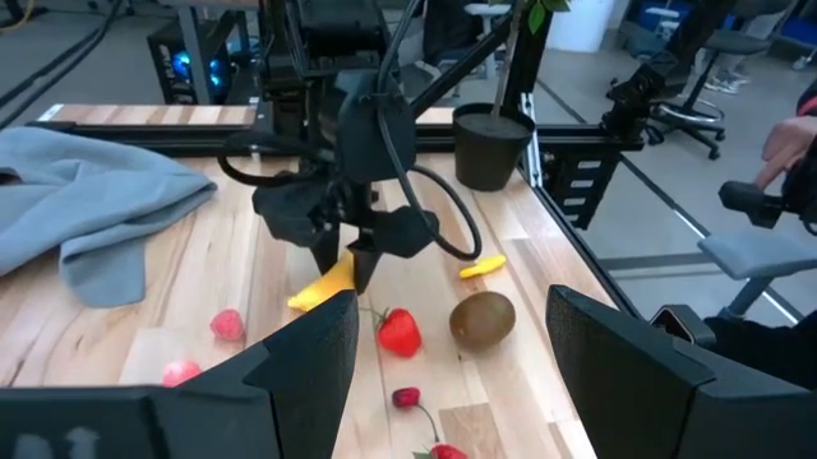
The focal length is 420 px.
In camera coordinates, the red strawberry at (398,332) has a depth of 38.0 cm.
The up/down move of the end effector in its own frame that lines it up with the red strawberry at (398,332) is 15.9 cm down.
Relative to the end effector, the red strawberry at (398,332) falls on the left.
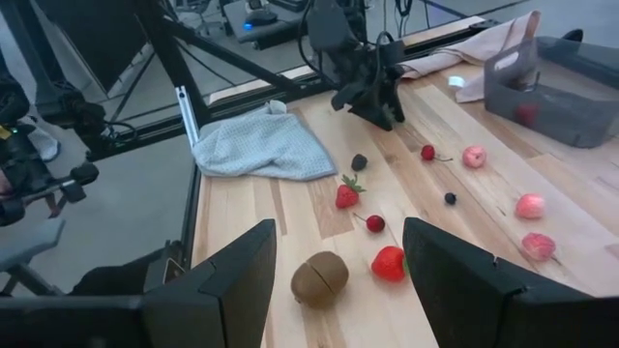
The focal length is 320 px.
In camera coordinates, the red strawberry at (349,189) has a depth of 44.3 cm.
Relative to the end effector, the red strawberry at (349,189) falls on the right.
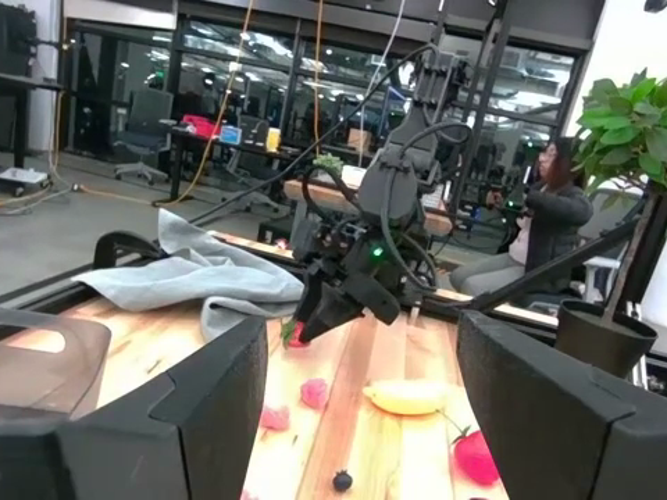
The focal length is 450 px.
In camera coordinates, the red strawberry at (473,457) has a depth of 39.4 cm.
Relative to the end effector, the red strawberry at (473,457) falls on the right.
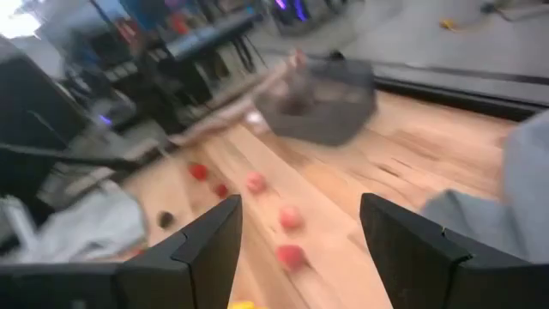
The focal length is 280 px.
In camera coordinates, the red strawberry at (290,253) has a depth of 29.5 cm.
